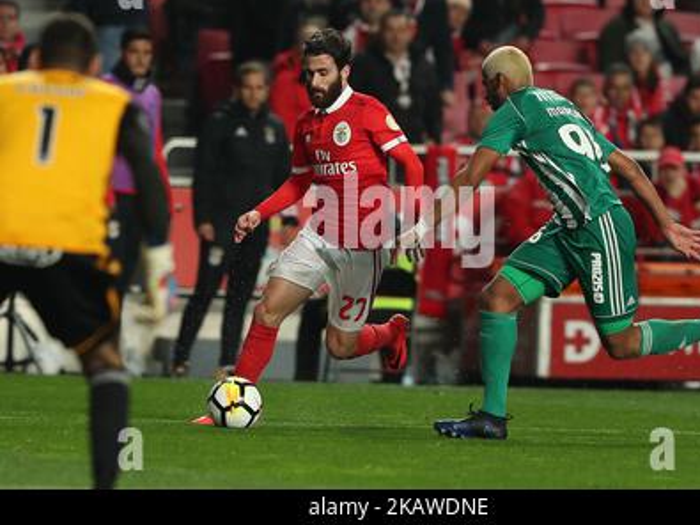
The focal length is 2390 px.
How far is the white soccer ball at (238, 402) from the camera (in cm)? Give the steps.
Endpoints: (207, 402), (263, 402)
Physical size: about 28.8 cm
Size in pixels = 263 - 207 = 56 px
Distance from the camera = focal length * physical size / size in pixels = 2390 * 28.8 / 56 = 1229.1 cm
